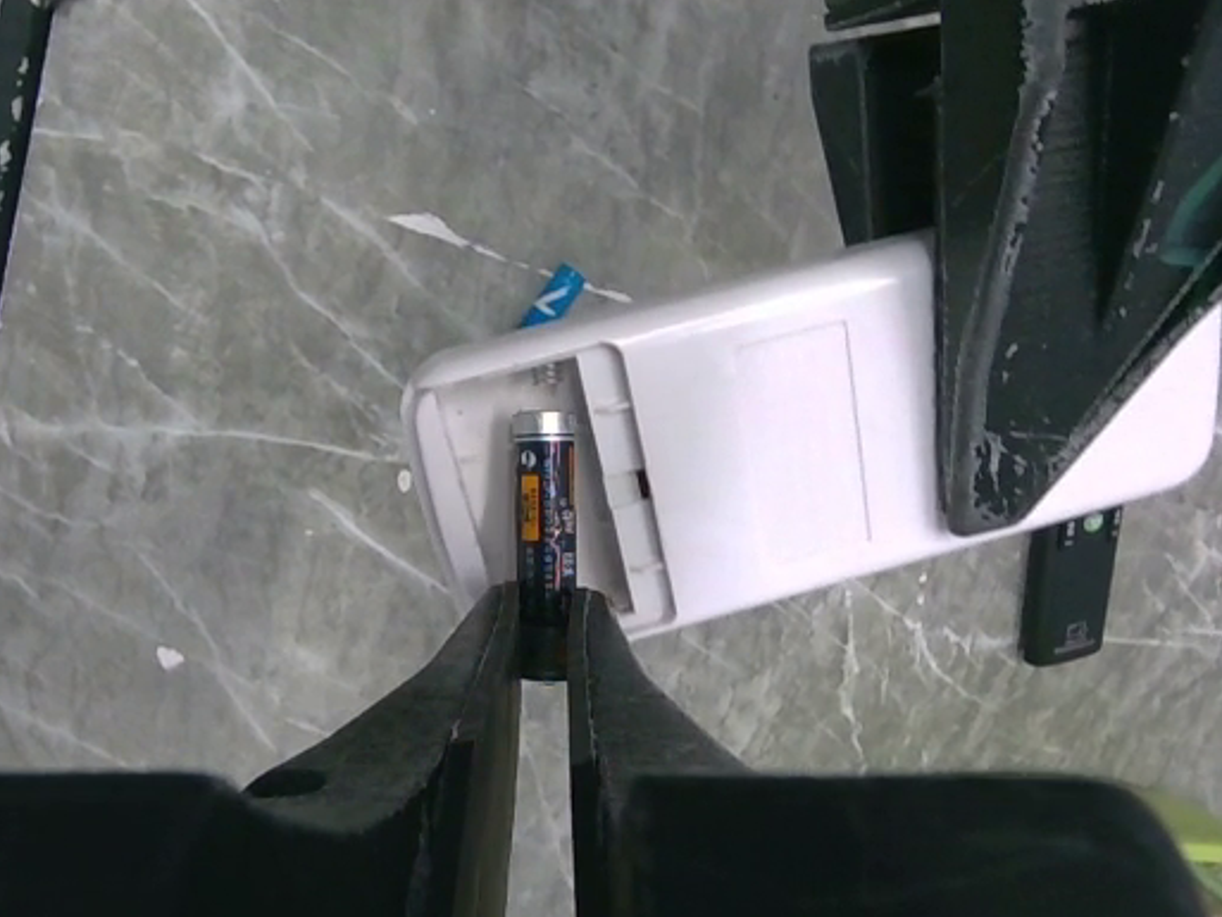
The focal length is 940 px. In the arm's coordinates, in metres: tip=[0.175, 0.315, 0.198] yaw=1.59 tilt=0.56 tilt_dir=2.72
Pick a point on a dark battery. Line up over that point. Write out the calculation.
Dark battery: at (541, 434)
Going straight down, the gripper lands at: (427, 353)
Error right in the image ≈ 0.001 m
Error up in the image ≈ 0.028 m (as if seen from straight overhead; perspective puts the point's pixel below the landing spot)
Image right, in the arm's axes = (cos(yaw), sin(yaw)) = (cos(1.59), sin(1.59)) = (-0.019, 1.000)
Image up, in the arm's axes = (-sin(yaw), cos(yaw)) = (-1.000, -0.019)
Move = error right × image right + error up × image up = 0.001 × (-0.019, 1.000) + 0.028 × (-1.000, -0.019) = (-0.028, 0.000) m
Goal = tip + move = (0.175, 0.315) + (-0.028, 0.000) = (0.147, 0.315) m
Length of the move = √((-0.028)² + 0.000²) = 0.028 m
Already lined up (within 0.02 m)? 0.028 ≥ 0.02, so no
